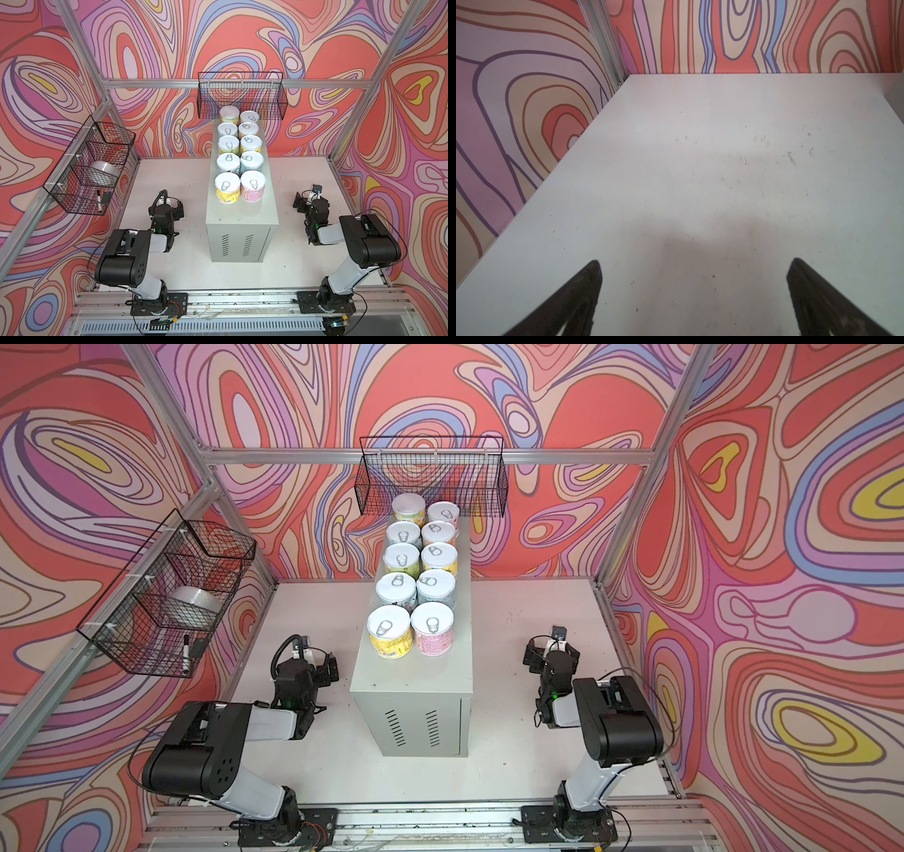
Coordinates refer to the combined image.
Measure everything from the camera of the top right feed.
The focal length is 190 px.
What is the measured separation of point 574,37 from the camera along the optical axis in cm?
35.9

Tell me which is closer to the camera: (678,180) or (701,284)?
(701,284)

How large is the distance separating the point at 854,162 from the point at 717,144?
0.157 meters

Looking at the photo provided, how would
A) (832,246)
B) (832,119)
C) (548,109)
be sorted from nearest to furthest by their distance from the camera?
1. (832,246)
2. (832,119)
3. (548,109)

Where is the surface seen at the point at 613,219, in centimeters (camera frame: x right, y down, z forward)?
(-7.1, 5.2, 20.8)

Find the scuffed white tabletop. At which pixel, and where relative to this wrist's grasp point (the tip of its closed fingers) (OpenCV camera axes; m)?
(713,174), offset (0.034, -0.042, 0.127)

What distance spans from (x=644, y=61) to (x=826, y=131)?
1.284 feet

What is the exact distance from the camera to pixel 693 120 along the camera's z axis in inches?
11.53

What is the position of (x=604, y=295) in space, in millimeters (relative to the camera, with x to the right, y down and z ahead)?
(-63, 99, 165)

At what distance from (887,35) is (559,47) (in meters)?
0.560

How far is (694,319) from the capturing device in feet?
0.467

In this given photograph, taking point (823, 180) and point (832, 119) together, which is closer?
point (823, 180)

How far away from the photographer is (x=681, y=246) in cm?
17.7

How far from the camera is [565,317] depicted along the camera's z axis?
0.253 feet

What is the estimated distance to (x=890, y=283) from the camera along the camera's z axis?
131 mm

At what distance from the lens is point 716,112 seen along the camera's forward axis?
0.296 meters

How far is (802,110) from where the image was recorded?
0.878 feet

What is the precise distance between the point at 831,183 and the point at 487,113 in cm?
41.6
